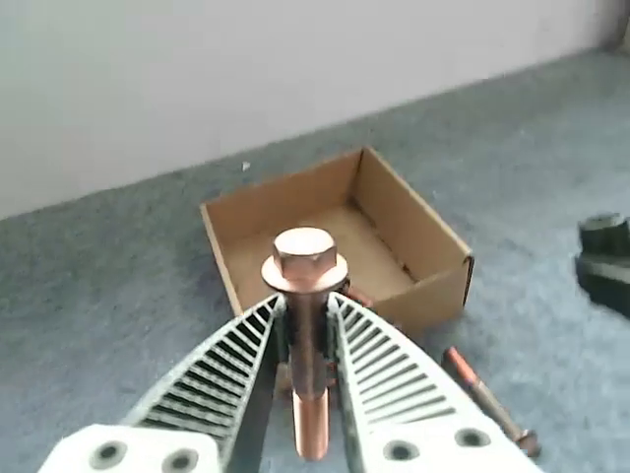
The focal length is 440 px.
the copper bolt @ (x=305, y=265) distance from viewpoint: 10.8 cm
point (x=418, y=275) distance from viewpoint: 33.5 cm
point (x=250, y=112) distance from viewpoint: 47.9 cm
